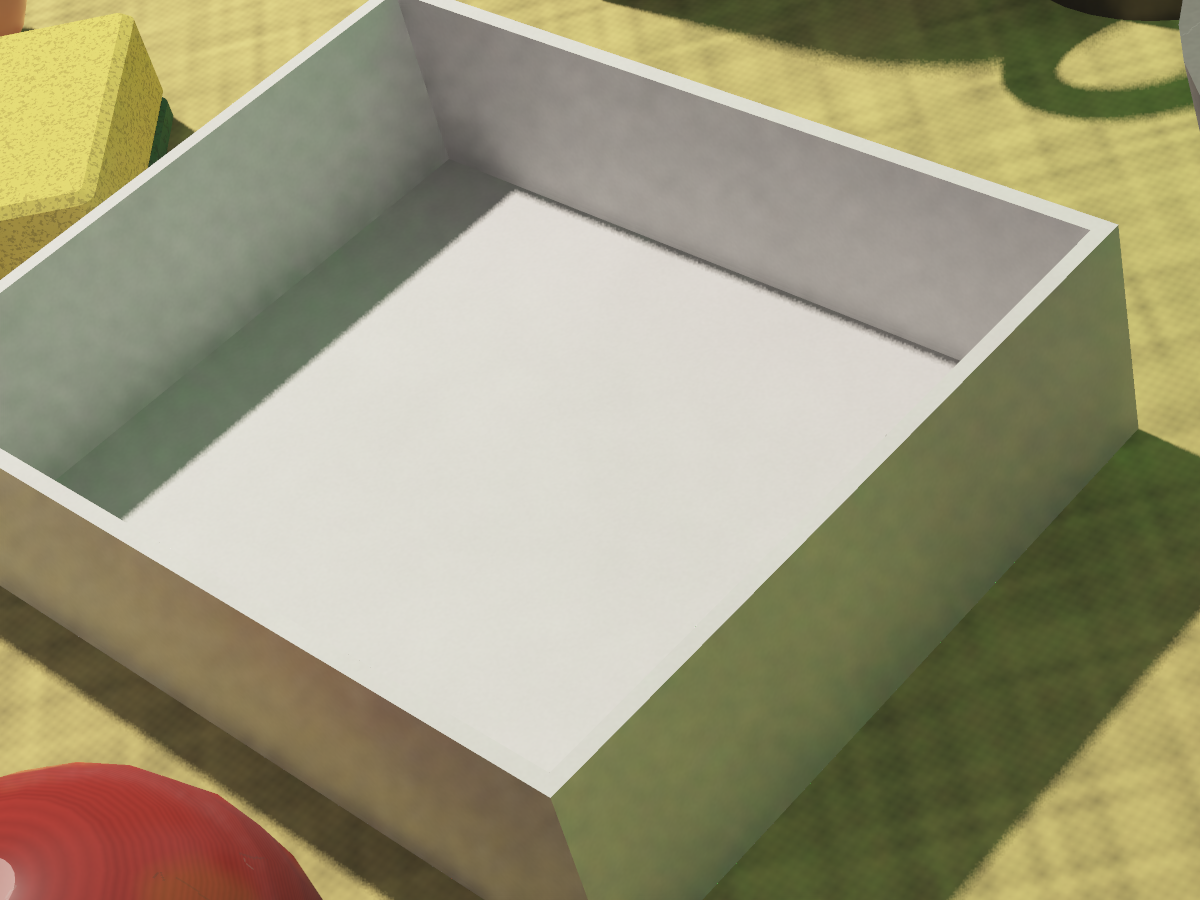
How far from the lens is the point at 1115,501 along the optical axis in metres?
0.41

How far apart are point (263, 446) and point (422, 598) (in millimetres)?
57

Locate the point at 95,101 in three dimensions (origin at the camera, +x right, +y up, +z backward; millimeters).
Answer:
(-105, 72, -515)

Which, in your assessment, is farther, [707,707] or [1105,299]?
[1105,299]

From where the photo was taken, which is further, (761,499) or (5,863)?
(761,499)

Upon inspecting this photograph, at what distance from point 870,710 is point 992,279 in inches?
3.12

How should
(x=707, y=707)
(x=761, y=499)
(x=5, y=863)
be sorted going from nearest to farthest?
1. (x=5, y=863)
2. (x=707, y=707)
3. (x=761, y=499)

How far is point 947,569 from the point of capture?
390 millimetres

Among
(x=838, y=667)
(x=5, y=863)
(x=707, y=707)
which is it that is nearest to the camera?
(x=5, y=863)

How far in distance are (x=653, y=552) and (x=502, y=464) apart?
39 mm

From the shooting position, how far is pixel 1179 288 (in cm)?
44.4

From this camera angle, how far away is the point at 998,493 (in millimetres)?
393

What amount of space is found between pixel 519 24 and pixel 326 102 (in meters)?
0.04

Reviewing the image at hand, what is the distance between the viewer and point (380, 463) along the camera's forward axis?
453 millimetres

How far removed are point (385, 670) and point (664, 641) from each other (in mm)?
48

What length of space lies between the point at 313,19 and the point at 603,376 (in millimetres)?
162

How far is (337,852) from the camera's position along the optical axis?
1.286 feet

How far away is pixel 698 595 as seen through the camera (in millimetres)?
411

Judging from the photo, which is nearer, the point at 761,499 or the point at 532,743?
the point at 532,743

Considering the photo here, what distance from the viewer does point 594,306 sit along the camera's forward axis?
1.549 ft

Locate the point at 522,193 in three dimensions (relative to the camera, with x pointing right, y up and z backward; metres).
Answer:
(-0.016, 0.052, -0.503)

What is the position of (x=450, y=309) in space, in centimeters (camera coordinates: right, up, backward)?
(-2.9, 2.7, -48.1)

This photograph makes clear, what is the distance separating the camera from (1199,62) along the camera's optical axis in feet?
1.00
